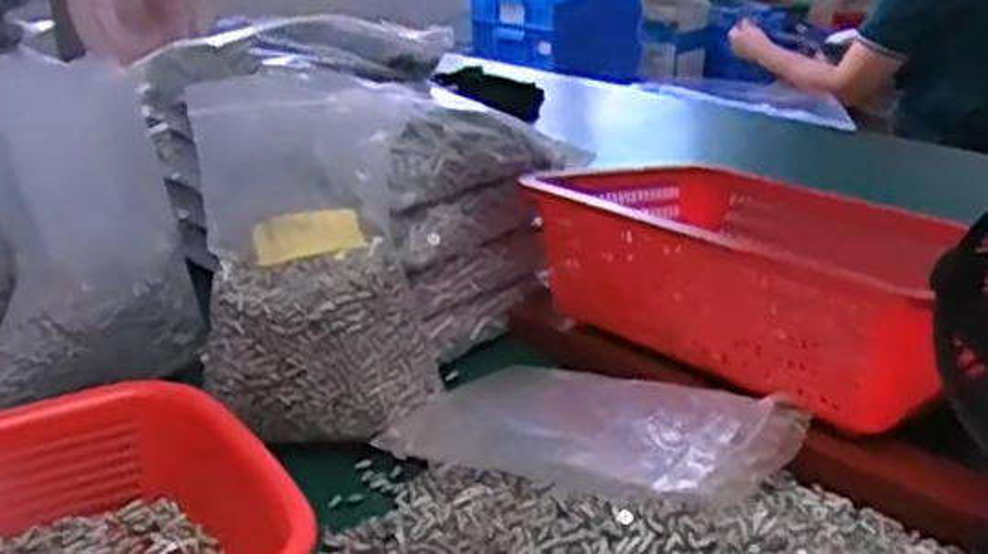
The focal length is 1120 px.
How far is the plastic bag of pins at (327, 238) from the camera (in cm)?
69.7
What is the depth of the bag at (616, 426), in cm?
62.8
